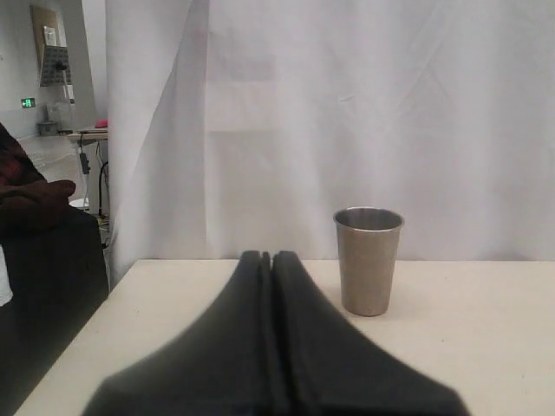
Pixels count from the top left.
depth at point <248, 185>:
681 mm
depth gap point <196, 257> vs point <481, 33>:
108 mm
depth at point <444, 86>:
640 mm
